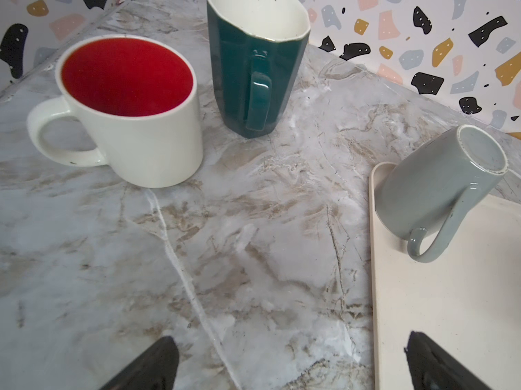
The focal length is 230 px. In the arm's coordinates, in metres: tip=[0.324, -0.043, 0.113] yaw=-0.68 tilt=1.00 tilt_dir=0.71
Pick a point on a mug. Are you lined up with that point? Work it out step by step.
Mug: at (441, 180)
Going straight down, the gripper lands at: (258, 350)
Offset right in the image ≈ 0.137 m
Offset up in the image ≈ 0.120 m
Image right, in the arm's axes = (cos(yaw), sin(yaw)) = (cos(-0.68), sin(-0.68)) = (0.778, -0.629)
Image up, in the arm's axes = (-sin(yaw), cos(yaw)) = (0.629, 0.778)
Move = offset right · image right + offset up · image up = 0.137 · (0.778, -0.629) + 0.120 · (0.629, 0.778) = (0.182, 0.007) m
New position = tip + move = (0.324, -0.043) + (0.182, 0.007) = (0.506, -0.036) m
Length of the move = √(0.182² + 0.007²) = 0.182 m
Lined up (within 0.02 m)? 0.182 ≥ 0.02, so no
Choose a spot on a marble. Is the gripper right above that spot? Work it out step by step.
Marble: at (227, 260)
Going straight down, the gripper lands at: (258, 350)
Offset right in the image ≈ -0.032 m
Offset up in the image ≈ 0.064 m
Image right, in the arm's axes = (cos(yaw), sin(yaw)) = (cos(-0.68), sin(-0.68)) = (0.778, -0.629)
Image up, in the arm's axes = (-sin(yaw), cos(yaw)) = (0.629, 0.778)
Move = offset right · image right + offset up · image up = -0.032 · (0.778, -0.629) + 0.064 · (0.629, 0.778) = (0.015, 0.070) m
New position = tip + move = (0.324, -0.043) + (0.015, 0.070) = (0.339, 0.027) m
Length of the move = √(0.015² + 0.070²) = 0.072 m
Lined up (within 0.02 m)? 0.072 ≥ 0.02, so no
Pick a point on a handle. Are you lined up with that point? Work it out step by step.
Handle: at (52, 109)
Going straight down, the gripper lands at: (258, 350)
Offset right in the image ≈ -0.152 m
Offset up in the image ≈ 0.127 m
Image right, in the arm's axes = (cos(yaw), sin(yaw)) = (cos(-0.68), sin(-0.68)) = (0.778, -0.629)
Image up, in the arm's axes = (-sin(yaw), cos(yaw)) = (0.629, 0.778)
Move = offset right · image right + offset up · image up = -0.152 · (0.778, -0.629) + 0.127 · (0.629, 0.778) = (-0.038, 0.194) m
New position = tip + move = (0.324, -0.043) + (-0.038, 0.194) = (0.286, 0.151) m
Length of the move = √((-0.038)² + 0.194²) = 0.198 m
Lined up (within 0.02 m)? 0.198 ≥ 0.02, so no
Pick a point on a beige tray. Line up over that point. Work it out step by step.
Beige tray: at (483, 299)
Going straight down, the gripper lands at: (258, 350)
Offset right in the image ≈ 0.244 m
Offset up in the image ≈ 0.045 m
Image right, in the arm's axes = (cos(yaw), sin(yaw)) = (cos(-0.68), sin(-0.68)) = (0.778, -0.629)
Image up, in the arm's axes = (-sin(yaw), cos(yaw)) = (0.629, 0.778)
Move = offset right · image right + offset up · image up = 0.244 · (0.778, -0.629) + 0.045 · (0.629, 0.778) = (0.218, -0.118) m
New position = tip + move = (0.324, -0.043) + (0.218, -0.118) = (0.542, -0.161) m
Length of the move = √(0.218² + (-0.118)²) = 0.248 m
Lined up to begin with (within 0.02 m)? 0.248 ≥ 0.02, so no
